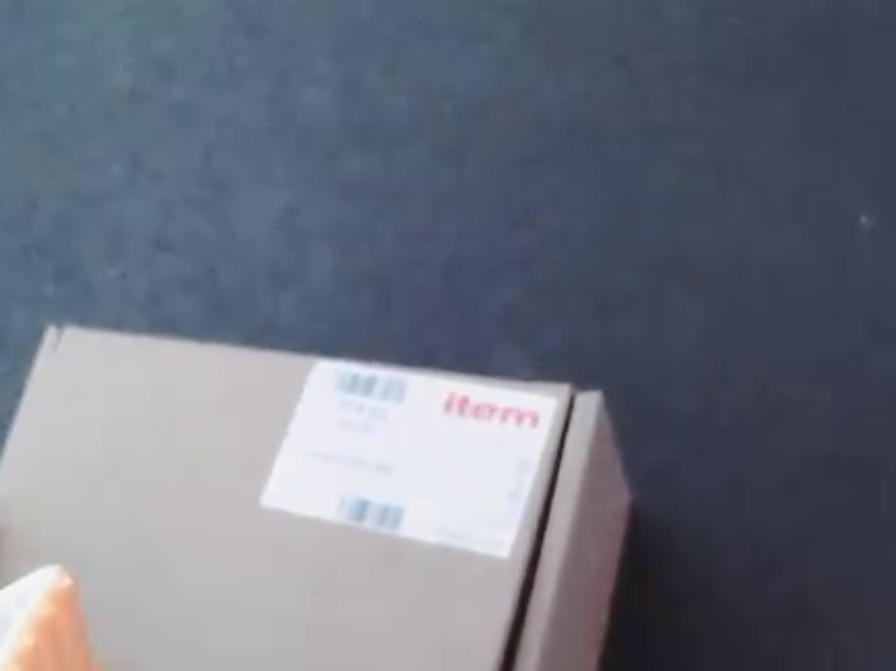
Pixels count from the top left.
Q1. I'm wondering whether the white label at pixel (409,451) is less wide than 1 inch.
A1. No.

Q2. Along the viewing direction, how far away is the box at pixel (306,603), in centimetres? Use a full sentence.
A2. The depth of the box at pixel (306,603) is 28.3 centimetres.

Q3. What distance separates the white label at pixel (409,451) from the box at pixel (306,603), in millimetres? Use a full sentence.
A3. The box at pixel (306,603) lies at a distance from the white label at pixel (409,451) of about 47 millimetres.

